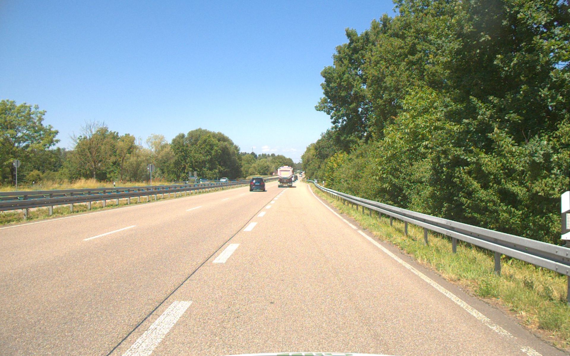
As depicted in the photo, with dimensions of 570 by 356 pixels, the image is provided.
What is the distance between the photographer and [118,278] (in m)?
7.60

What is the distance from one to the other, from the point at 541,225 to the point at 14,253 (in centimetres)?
1085

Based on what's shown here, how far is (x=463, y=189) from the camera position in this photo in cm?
1288

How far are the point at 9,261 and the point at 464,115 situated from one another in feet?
35.9

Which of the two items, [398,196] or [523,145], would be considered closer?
[523,145]

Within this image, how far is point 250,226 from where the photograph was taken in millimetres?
16448

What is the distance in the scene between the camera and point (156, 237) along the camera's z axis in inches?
511

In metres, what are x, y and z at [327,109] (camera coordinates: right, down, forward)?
(3.06, -5.01, 38.27)

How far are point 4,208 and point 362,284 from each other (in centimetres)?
1464

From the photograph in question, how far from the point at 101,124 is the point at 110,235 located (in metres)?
61.6

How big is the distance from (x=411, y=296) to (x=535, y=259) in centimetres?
167

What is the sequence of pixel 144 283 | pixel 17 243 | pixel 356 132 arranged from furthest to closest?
pixel 356 132 → pixel 17 243 → pixel 144 283

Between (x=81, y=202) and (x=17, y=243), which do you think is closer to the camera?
(x=17, y=243)

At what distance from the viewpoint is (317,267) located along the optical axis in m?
8.64

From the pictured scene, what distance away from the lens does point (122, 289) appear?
6.77 metres

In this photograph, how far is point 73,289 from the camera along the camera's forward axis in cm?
678

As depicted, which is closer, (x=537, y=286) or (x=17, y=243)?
(x=537, y=286)

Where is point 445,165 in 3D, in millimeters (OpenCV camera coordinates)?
(4523, -258, 13909)

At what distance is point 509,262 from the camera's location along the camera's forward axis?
8.59 metres

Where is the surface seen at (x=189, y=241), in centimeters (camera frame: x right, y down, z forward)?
(-252, 161, 1209)

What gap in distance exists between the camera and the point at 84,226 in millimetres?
15824

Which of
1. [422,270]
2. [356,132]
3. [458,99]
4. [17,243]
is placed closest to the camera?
[422,270]

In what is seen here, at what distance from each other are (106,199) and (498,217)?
2112 centimetres
